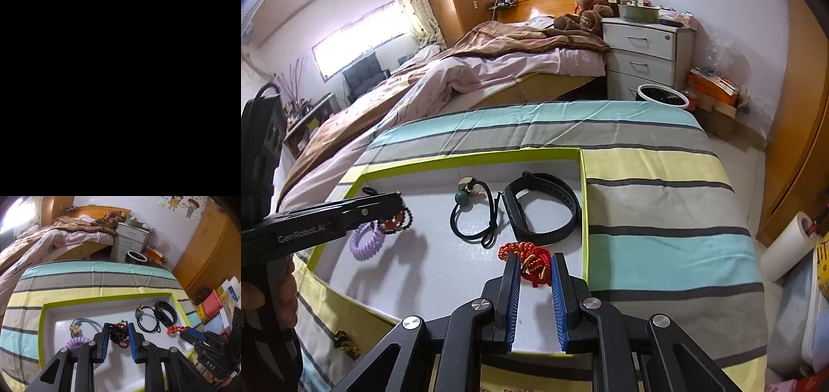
> What's the depth to the flower charm near x=74, y=329 in centimetres?
12.4
> Looking at this photo, what's the depth of the black wristband near x=166, y=315 in centimetres?
17.7
> How far into the scene is point x=148, y=251, counting from the camera in centimetres?
116.7
